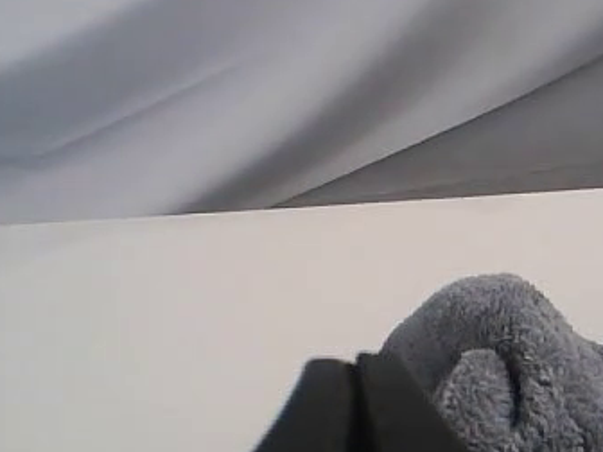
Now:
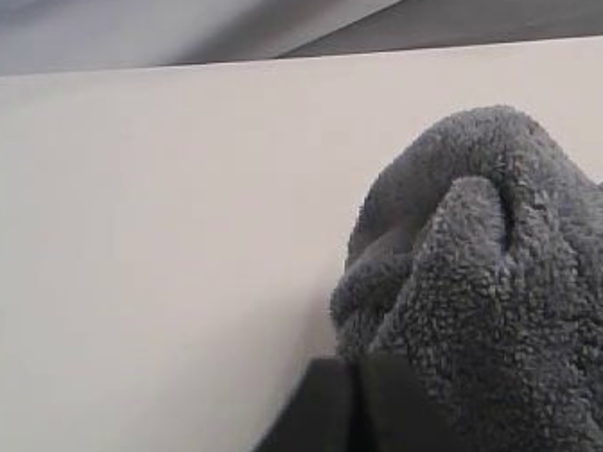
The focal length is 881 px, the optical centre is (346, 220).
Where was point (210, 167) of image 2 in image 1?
[224, 317]
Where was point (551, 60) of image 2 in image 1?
[555, 212]
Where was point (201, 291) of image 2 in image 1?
[213, 446]
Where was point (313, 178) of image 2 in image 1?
[324, 329]
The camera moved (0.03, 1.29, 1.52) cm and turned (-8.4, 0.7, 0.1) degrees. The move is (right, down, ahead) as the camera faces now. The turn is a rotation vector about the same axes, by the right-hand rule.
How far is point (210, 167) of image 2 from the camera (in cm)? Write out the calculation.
Same point in image 1: (224, 317)
Lens distortion: small
Corrected for the turn = (224, 317) rotated by (8.4, -0.7, -0.1) degrees = (214, 188)
Parallax in y = 188 - 167 = 21 px
Pixels from centre = 188 - 220 = -32 px
Depth = (focal length × move down - pixels from centre × move ahead) / parallax = (881 × 1.29 - (-32) × 1.52) / 21 = (1136.49 - (-48.64)) / 21 = 1185.13 / 21 = 56.4 cm
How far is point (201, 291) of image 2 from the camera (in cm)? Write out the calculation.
Same point in image 1: (213, 446)
Lens distortion: small
Corrected for the turn = (213, 446) rotated by (8.4, -0.7, -0.1) degrees = (206, 313)
Parallax in y = 313 - 291 = 22 px
Pixels from centre = 313 - 220 = 93 px
Depth = (focal length × move down - pixels from centre × move ahead) / parallax = (881 × 1.29 - 93 × 1.52) / 22 = (1136.49 - 141.36) / 22 = 995.13 / 22 = 45.2 cm
